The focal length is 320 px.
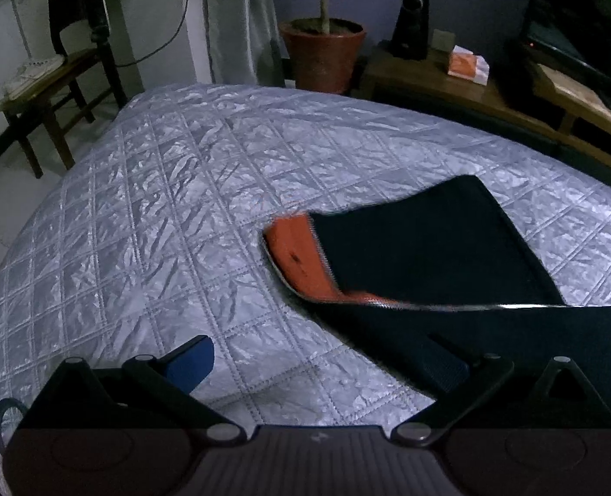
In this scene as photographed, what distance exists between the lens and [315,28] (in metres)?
0.834

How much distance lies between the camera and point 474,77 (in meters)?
0.808

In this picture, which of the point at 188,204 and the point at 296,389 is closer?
the point at 296,389

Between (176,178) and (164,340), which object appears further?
(176,178)

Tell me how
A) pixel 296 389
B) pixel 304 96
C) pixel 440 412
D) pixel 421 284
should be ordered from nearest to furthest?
pixel 440 412 < pixel 296 389 < pixel 421 284 < pixel 304 96

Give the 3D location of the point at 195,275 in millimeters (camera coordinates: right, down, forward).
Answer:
(-100, 25, 287)

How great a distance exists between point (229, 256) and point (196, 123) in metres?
0.250

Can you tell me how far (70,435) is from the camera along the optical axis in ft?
0.156

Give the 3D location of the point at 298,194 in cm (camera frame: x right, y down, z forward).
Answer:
(-0.7, -5.6, 34.2)

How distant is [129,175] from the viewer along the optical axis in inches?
14.97

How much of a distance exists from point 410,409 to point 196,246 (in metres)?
0.239

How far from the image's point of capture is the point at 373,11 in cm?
92.3

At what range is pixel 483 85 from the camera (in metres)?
0.818

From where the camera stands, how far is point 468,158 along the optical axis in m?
0.375

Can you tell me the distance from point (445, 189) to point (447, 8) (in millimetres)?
1008

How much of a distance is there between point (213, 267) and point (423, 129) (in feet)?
1.069

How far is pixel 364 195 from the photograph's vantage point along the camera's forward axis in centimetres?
34.0

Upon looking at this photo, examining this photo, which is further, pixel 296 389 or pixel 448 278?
pixel 448 278

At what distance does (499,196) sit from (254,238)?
28.7cm

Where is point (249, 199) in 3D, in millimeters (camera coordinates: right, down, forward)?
(-59, -51, 340)

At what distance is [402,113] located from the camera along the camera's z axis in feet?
1.427

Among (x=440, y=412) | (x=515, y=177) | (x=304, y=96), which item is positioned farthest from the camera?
(x=304, y=96)

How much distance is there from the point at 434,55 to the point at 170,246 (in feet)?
3.603
